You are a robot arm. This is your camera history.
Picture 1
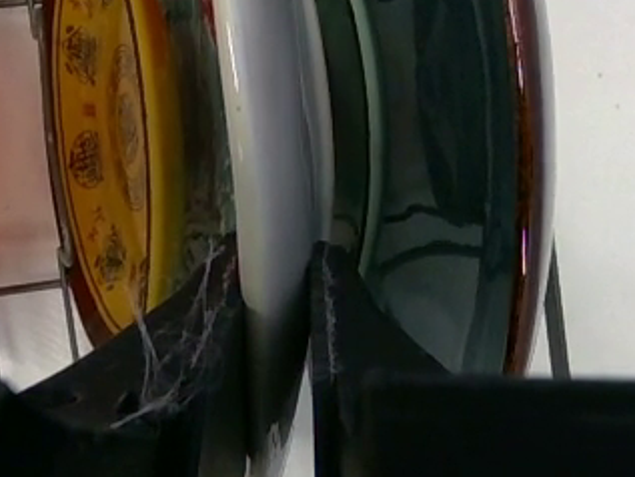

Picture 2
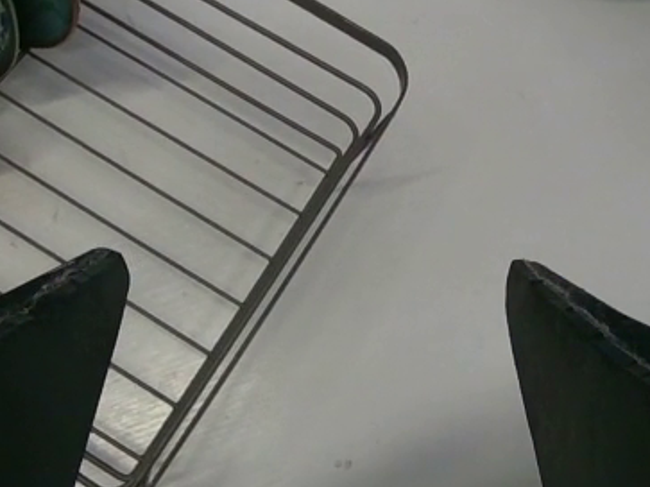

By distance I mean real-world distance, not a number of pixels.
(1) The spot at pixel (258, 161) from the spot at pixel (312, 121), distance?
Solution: 4.4 cm
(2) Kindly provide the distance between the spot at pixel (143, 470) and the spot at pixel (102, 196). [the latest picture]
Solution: 15.3 cm
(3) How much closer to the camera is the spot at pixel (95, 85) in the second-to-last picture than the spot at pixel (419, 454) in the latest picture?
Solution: 10.5 cm
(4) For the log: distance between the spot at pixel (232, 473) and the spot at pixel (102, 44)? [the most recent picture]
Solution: 26.7 cm
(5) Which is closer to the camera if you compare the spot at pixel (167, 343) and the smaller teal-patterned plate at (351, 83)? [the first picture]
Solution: The spot at pixel (167, 343)
